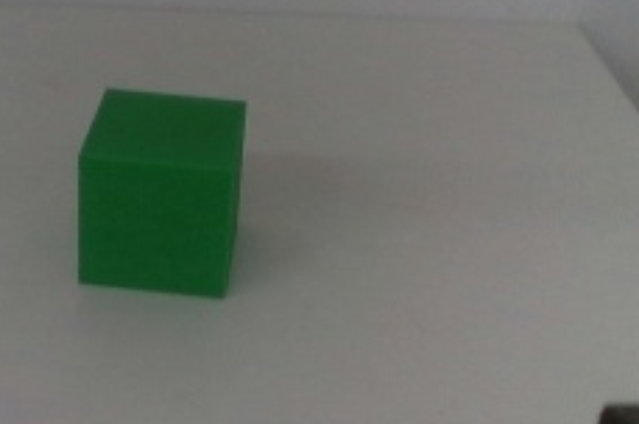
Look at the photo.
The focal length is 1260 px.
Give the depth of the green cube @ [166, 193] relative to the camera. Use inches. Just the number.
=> 16.2
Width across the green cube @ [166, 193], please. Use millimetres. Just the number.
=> 52
